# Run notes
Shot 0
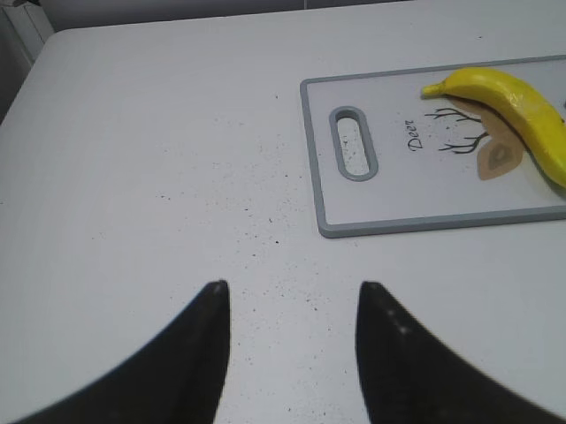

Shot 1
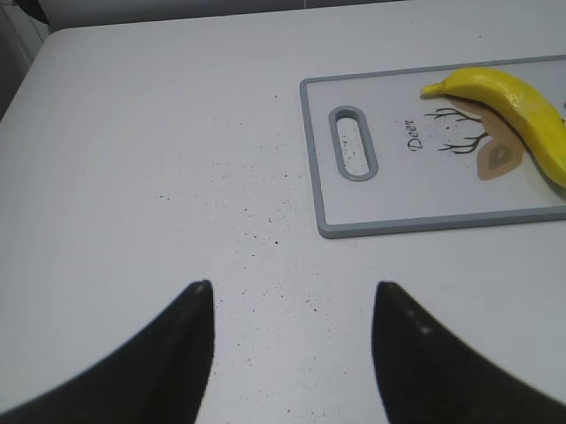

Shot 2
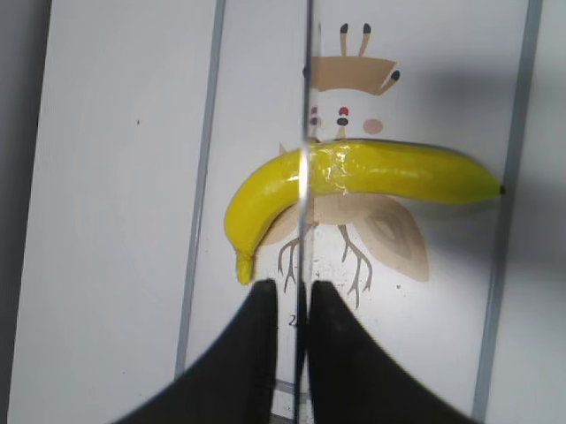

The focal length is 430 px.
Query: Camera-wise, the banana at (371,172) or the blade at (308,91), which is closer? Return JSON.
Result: {"answer": "banana"}
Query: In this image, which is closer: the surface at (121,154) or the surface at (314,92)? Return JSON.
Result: {"answer": "surface at (314,92)"}
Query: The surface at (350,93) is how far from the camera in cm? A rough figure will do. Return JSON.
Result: {"answer_cm": 30}
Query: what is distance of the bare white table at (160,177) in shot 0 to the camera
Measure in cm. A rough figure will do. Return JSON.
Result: {"answer_cm": 45}
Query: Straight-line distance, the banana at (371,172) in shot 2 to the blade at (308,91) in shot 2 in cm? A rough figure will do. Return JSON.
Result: {"answer_cm": 8}
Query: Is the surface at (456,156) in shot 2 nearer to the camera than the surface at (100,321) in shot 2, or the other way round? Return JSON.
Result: {"answer": "surface at (456,156) in shot 2"}
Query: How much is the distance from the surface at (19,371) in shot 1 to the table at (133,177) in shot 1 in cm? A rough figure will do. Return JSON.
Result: {"answer_cm": 20}
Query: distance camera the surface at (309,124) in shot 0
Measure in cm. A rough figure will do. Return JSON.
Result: {"answer_cm": 49}
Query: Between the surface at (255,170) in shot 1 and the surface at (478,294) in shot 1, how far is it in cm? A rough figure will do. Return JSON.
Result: {"answer_cm": 24}
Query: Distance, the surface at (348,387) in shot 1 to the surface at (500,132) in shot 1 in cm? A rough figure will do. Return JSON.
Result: {"answer_cm": 31}
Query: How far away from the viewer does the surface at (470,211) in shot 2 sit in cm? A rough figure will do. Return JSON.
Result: {"answer_cm": 28}
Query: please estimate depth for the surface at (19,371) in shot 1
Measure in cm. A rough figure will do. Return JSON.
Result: {"answer_cm": 34}
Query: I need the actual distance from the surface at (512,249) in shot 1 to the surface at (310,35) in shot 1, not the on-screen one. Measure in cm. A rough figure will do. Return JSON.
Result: {"answer_cm": 38}
